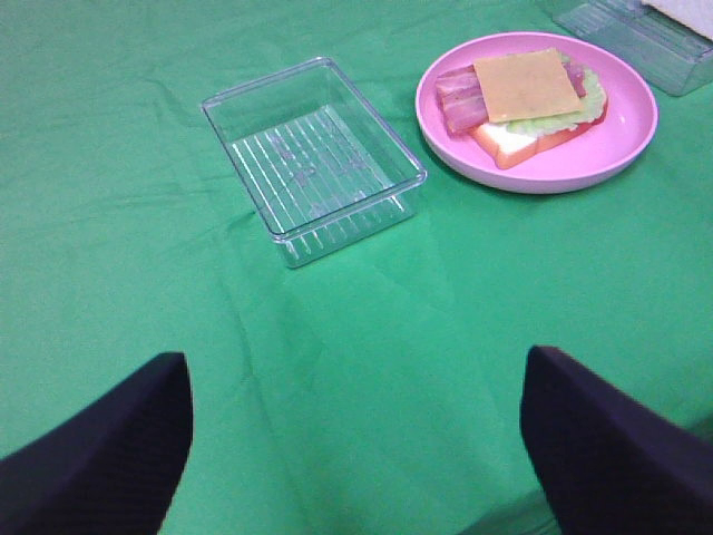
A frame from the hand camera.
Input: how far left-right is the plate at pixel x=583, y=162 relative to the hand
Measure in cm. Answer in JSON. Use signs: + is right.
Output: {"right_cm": 20.6}
